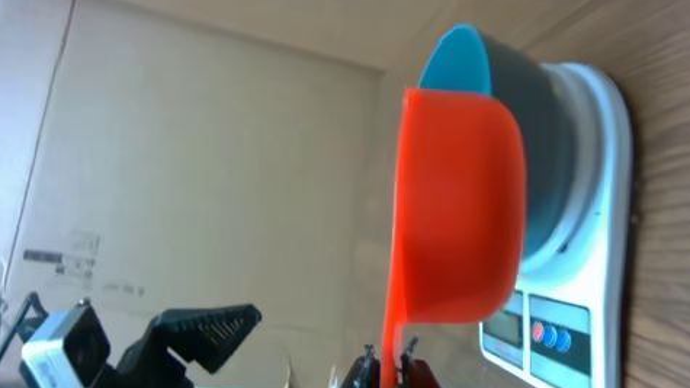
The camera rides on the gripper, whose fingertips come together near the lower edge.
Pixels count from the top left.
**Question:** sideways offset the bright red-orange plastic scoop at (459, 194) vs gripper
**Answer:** 0.012 metres right.

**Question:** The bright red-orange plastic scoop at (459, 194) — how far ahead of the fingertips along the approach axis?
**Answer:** 0.020 metres.

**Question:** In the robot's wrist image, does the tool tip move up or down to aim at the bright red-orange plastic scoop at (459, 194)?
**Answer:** Up.

